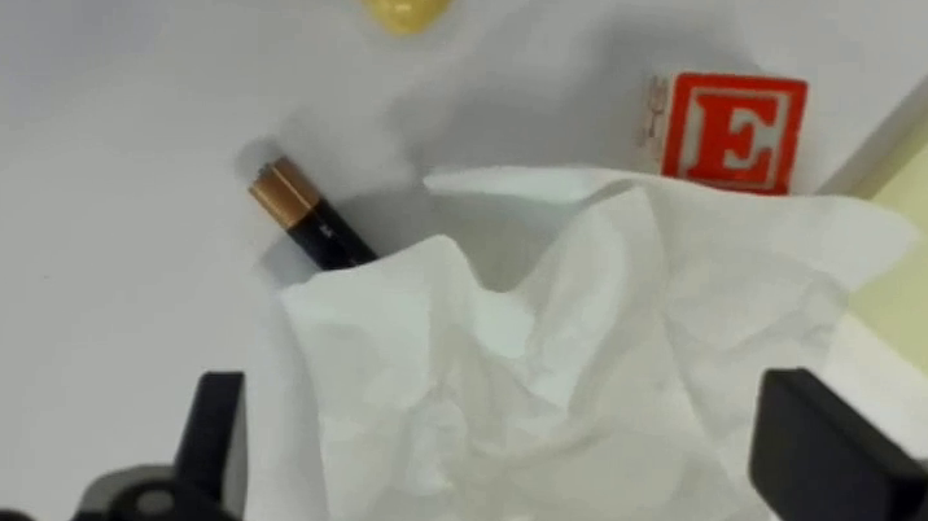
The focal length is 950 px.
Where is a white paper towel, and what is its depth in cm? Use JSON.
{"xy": [535, 354], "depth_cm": 25.4}
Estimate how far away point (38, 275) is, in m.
0.278
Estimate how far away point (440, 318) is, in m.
0.260
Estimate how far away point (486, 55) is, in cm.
24.8
